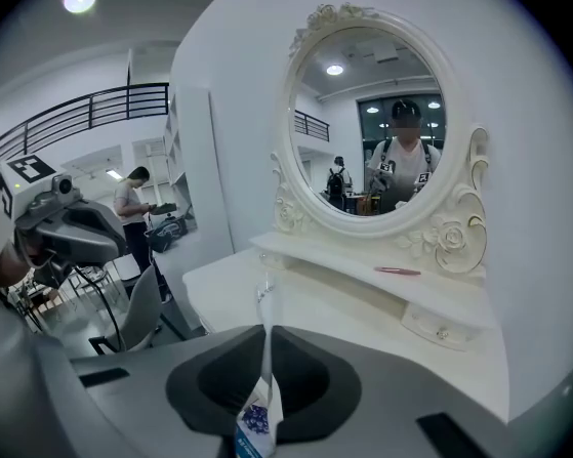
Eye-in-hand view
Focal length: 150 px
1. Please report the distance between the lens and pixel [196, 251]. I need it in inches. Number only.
40.2
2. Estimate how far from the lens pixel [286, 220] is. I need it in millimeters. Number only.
606
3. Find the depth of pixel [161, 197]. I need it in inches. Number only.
123.0
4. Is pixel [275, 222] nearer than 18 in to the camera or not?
No.
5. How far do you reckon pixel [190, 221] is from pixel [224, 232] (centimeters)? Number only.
44.6
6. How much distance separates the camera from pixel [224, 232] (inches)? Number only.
46.3
